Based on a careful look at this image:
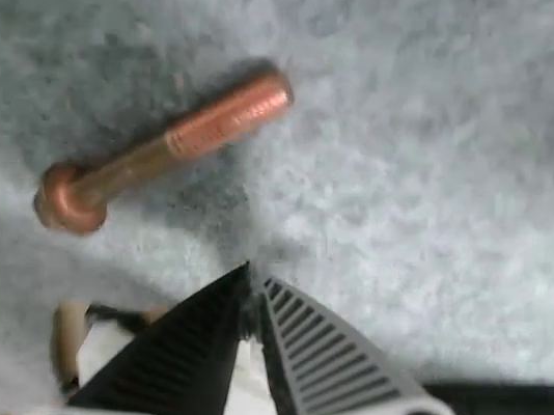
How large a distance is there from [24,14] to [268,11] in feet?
0.196

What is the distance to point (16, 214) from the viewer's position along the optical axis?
0.153 meters

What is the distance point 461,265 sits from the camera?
0.437 ft

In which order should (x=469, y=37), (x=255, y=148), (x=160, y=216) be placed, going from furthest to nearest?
(x=160, y=216), (x=255, y=148), (x=469, y=37)

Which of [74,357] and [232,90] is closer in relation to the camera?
[232,90]

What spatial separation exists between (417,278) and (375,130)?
51mm

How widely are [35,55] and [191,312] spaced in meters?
0.075

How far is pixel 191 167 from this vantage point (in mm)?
130

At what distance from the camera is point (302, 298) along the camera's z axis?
11.6 centimetres

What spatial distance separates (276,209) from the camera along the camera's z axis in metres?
0.134

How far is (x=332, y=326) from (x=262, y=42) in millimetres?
65

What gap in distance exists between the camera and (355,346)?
9.7 cm

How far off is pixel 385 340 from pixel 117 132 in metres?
0.109

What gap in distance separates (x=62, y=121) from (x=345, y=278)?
94 mm

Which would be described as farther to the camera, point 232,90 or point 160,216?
point 160,216

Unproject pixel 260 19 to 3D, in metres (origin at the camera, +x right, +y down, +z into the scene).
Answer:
(-0.003, -0.040, 0.100)

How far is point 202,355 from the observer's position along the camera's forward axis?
3.87 inches

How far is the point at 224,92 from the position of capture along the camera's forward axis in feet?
0.368

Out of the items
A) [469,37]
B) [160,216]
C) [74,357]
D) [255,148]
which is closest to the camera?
[469,37]

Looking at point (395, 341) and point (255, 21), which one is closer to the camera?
point (255, 21)

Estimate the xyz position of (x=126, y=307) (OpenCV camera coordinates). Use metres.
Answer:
(-0.057, 0.038, 0.175)

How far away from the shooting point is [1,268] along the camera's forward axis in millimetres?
172

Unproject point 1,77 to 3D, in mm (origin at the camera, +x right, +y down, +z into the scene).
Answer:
(-73, -34, 123)
